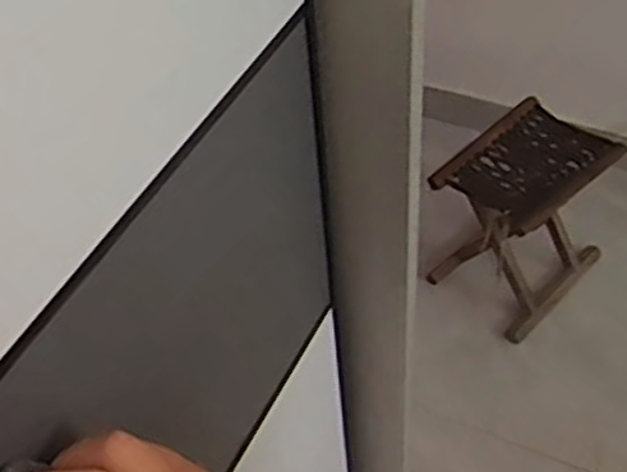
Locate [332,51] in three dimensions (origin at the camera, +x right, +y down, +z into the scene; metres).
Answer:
(0.011, -0.108, 0.508)

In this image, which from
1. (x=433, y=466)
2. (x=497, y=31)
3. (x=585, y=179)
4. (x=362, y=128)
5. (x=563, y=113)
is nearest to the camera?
(x=362, y=128)

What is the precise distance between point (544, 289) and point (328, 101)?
48.29 inches

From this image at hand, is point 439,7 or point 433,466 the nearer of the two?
point 433,466

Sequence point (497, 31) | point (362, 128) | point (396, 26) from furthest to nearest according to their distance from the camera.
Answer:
point (497, 31) > point (362, 128) > point (396, 26)

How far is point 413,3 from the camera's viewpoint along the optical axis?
17.82 inches

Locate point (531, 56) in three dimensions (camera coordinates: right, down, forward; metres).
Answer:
(0.433, -0.354, 1.723)

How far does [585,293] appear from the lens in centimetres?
165.4

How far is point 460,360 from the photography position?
1561 millimetres

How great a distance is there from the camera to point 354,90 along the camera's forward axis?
521mm

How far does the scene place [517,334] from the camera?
1605 millimetres

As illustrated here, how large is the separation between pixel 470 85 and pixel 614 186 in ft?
1.232

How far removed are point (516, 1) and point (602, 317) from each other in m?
0.608

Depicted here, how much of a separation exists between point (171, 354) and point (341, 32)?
26.6cm

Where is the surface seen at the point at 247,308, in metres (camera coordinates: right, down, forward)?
(-0.048, 0.052, 0.613)

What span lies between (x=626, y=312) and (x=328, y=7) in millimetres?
1319

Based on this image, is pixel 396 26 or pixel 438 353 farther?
pixel 438 353

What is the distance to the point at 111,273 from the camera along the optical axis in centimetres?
60.6

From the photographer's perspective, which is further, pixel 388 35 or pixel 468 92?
pixel 468 92

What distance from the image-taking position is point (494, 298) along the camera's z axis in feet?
5.743

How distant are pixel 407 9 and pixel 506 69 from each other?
140.8cm

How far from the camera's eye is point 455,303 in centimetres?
168.2

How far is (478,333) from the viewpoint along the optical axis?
1618 millimetres
